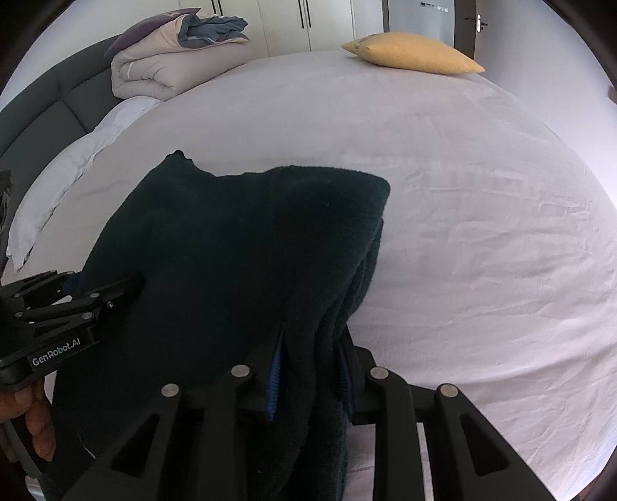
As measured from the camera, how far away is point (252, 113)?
0.374 meters

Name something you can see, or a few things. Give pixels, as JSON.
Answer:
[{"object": "white pillow", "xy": [66, 177]}]

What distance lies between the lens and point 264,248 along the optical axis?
0.149 meters

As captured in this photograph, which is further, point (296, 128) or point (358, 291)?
point (296, 128)

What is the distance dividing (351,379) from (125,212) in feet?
0.714

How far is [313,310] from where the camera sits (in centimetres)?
11.2

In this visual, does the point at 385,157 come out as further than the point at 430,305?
Yes

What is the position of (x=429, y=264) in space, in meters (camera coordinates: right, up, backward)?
(0.090, 0.000, -0.158)

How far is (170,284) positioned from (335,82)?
56.2 centimetres

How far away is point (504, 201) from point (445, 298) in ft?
0.513

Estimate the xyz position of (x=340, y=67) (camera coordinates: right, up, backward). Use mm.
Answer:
(102, 616, -538)

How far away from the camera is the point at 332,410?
0.092m

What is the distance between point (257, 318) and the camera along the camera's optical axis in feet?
0.410

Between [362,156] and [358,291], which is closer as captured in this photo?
[358,291]

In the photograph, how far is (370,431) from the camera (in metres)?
0.103

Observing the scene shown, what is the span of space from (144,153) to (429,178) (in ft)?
1.821

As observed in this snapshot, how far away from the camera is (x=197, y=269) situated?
0.469ft

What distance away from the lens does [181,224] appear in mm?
160
